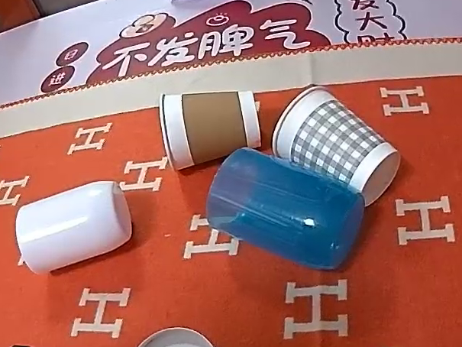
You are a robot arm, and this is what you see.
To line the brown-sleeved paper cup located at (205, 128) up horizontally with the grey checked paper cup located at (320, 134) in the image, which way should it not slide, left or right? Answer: Left
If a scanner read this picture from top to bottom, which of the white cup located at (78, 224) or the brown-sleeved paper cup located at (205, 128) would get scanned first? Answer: The brown-sleeved paper cup
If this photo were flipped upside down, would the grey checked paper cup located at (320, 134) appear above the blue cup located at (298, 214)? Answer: No
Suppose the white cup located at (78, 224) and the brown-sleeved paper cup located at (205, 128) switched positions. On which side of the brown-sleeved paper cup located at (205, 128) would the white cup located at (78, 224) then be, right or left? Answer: Right
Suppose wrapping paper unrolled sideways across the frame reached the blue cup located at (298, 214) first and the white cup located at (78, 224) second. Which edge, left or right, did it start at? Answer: Right
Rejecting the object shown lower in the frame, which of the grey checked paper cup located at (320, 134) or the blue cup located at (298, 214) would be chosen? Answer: The grey checked paper cup
